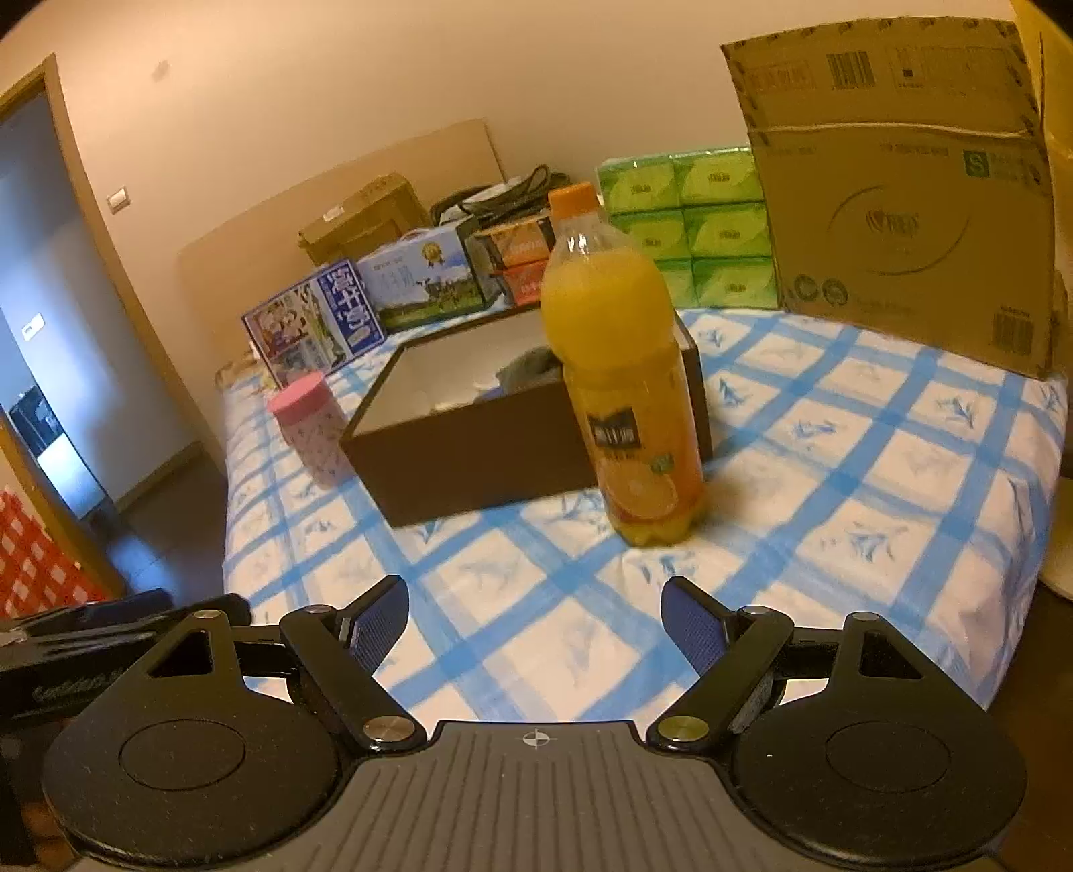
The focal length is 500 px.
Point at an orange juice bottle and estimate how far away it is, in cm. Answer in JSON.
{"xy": [605, 301], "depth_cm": 29.1}
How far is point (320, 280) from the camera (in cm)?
98.5
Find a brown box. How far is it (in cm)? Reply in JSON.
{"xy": [430, 452], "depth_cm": 45.5}
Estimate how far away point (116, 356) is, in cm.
205.3
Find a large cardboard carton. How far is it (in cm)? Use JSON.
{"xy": [899, 152], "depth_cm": 35.1}
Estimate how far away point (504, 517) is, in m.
0.48
